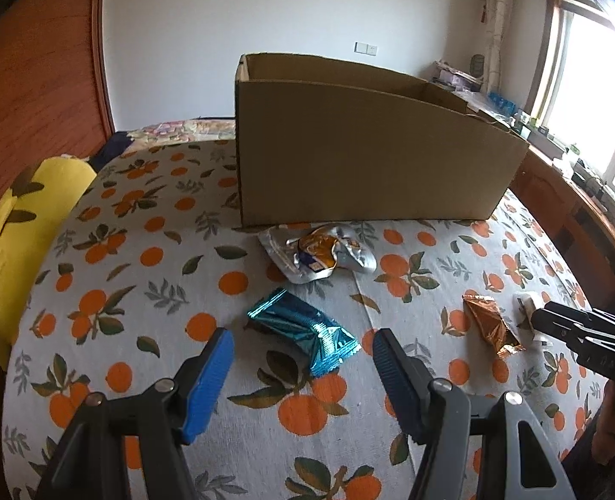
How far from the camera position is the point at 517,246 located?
10.24 inches

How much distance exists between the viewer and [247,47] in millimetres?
1371

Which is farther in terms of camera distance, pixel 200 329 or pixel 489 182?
pixel 489 182

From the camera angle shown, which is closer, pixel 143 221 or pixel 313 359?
pixel 313 359

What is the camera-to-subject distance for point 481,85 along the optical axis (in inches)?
55.01

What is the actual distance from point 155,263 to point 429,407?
19.8cm

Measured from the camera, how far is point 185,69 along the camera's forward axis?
4.486 ft

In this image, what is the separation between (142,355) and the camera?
130 mm

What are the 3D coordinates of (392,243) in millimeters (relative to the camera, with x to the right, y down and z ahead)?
(76, -7, 227)

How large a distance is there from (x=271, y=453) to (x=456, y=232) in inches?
10.51

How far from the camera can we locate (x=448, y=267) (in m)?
0.215

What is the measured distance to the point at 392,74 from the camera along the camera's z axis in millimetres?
330

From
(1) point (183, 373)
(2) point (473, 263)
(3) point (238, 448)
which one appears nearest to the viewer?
(1) point (183, 373)

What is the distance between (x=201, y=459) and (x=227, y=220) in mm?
185

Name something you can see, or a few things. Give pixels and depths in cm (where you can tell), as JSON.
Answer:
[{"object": "copper foil packet", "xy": [492, 328], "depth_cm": 15.9}, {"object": "teal foil snack packet", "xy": [304, 330], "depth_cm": 14.1}, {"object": "cardboard box", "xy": [362, 153], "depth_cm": 18.3}, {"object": "yellow plush toy", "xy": [20, 238]}]

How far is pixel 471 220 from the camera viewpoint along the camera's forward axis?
27.8 cm

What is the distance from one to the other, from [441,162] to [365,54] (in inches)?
76.24

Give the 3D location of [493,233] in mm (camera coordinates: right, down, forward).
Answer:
(232, -24, 268)
